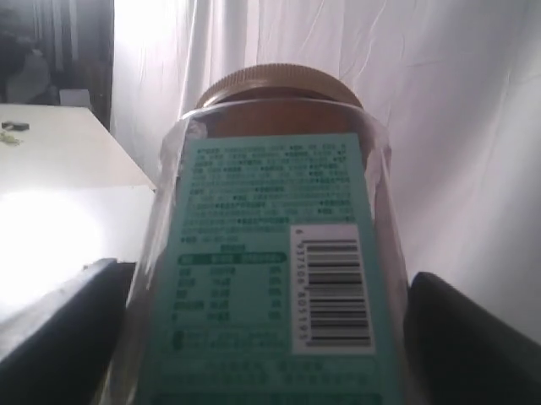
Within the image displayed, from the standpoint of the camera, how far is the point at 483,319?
7.4 cm

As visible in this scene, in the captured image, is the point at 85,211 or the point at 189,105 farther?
the point at 189,105

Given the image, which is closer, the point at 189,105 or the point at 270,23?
the point at 270,23

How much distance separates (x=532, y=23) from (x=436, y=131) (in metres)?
0.141

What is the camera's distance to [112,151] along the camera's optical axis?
5.023 ft

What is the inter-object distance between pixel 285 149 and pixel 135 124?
1.791m

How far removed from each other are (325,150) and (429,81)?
0.448 metres

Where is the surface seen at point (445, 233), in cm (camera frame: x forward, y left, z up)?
(47.1, -19.7, -5.5)

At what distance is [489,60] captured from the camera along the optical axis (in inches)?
16.53

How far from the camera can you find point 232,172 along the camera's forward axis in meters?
0.087

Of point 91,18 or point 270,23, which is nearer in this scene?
point 270,23

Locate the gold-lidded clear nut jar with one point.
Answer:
(271, 252)

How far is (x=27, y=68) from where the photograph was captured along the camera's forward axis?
2.740 meters

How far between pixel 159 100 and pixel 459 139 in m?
1.202

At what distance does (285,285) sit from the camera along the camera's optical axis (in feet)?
0.231

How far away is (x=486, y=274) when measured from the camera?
427 mm

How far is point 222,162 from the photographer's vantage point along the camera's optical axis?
0.290 feet

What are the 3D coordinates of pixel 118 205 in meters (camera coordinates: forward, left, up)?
(1.056, 0.381, -0.053)
